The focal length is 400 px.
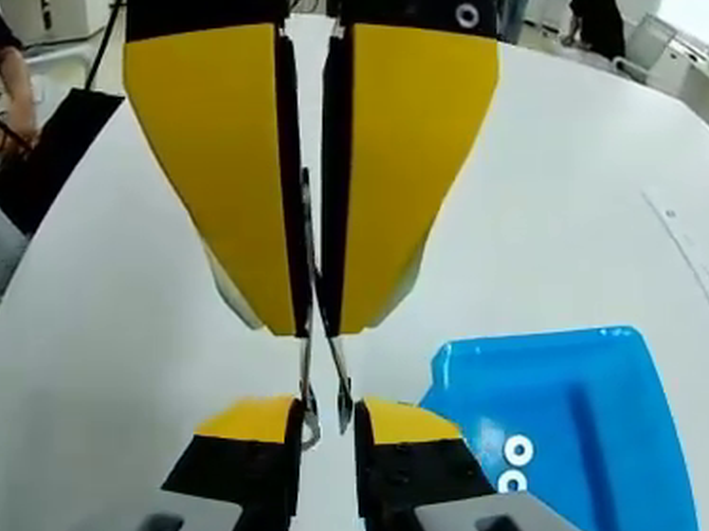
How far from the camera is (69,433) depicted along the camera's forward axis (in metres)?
0.15

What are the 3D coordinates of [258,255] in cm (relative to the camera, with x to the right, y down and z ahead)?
(-1.4, -0.1, 5.8)

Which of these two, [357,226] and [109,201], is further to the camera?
[109,201]

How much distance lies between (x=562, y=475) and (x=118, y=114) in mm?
460

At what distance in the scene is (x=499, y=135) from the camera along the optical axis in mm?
389

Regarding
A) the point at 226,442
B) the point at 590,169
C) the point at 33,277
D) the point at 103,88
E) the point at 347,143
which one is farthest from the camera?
the point at 103,88

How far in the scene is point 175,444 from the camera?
16.2cm

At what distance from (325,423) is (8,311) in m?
0.20

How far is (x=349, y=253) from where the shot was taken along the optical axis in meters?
0.06

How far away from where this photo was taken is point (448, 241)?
27.6cm

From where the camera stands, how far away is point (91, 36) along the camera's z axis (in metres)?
2.36

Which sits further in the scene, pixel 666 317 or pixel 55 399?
pixel 666 317

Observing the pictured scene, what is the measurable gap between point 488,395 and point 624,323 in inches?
5.52

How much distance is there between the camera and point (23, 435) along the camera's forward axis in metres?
0.14

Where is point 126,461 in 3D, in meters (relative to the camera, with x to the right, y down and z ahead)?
(-0.104, 0.096, 0.150)

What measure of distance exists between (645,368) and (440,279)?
139 millimetres

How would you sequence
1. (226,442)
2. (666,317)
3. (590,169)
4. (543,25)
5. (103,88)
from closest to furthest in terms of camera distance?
(226,442), (666,317), (590,169), (103,88), (543,25)

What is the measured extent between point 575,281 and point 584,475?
14.5 centimetres

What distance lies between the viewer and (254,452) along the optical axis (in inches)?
3.13

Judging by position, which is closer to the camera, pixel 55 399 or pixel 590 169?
pixel 55 399

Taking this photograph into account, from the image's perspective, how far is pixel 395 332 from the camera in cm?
22.2

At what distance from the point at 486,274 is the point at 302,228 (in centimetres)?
22.1

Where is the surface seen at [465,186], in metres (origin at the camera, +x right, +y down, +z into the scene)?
(0.093, -0.064, 0.320)
